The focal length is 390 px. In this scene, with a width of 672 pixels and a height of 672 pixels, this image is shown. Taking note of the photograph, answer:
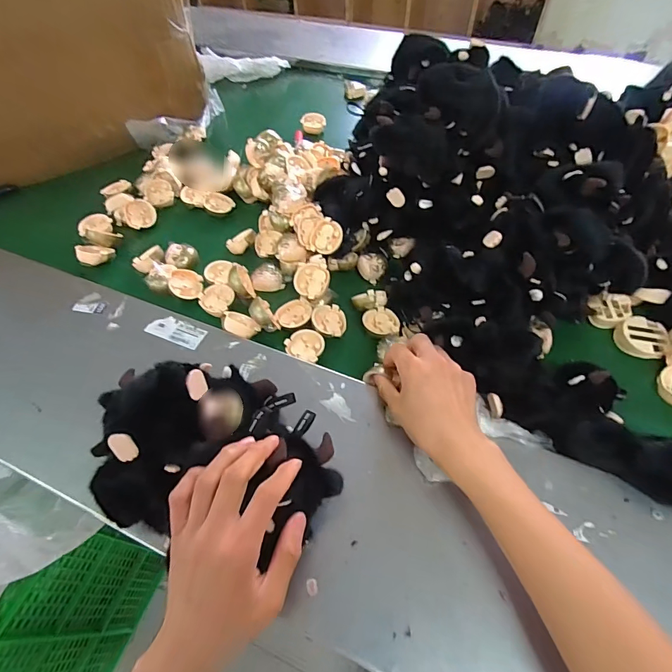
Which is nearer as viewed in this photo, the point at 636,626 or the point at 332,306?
the point at 636,626

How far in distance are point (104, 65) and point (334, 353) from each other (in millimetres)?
750

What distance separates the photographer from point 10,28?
0.65 metres

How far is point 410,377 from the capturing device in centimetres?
37.9

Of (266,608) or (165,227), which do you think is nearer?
(266,608)

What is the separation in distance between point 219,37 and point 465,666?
4.720 feet

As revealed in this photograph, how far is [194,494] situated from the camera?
0.30m

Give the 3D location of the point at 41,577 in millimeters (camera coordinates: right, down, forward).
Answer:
(-447, 367, 595)

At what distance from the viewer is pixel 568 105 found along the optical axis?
494 millimetres

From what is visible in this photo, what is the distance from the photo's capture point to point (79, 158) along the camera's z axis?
0.86m

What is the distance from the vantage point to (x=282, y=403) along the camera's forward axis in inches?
15.55

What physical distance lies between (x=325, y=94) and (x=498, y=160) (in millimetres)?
599

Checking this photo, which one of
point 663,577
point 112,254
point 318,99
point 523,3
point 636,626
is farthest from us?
point 523,3

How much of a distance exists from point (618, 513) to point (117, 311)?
0.62m

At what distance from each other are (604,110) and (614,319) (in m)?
0.27

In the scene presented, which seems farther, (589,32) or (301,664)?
(589,32)

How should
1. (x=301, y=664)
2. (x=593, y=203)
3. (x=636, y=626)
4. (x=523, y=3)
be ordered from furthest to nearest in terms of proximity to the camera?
(x=523, y=3), (x=301, y=664), (x=593, y=203), (x=636, y=626)

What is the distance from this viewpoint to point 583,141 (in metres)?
0.52

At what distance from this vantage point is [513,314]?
0.46m

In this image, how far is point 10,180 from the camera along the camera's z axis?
800mm

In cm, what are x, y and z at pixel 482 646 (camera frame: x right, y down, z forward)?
(11.9, 25.4, 32.0)

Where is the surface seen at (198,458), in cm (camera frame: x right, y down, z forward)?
(-11.9, 10.6, 34.0)

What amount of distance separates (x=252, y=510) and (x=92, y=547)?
587mm
